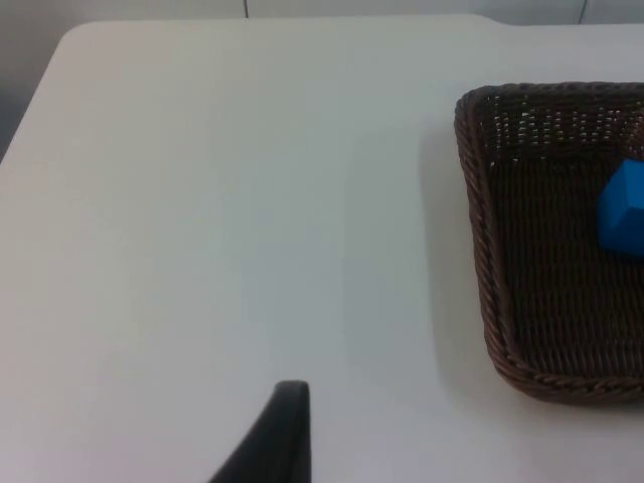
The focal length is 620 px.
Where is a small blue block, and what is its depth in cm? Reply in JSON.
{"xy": [620, 210], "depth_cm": 45.6}
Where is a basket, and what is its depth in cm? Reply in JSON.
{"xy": [541, 146], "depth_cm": 55.2}
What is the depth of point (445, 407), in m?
0.419
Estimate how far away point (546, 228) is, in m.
0.506
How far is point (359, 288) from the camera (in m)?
0.483
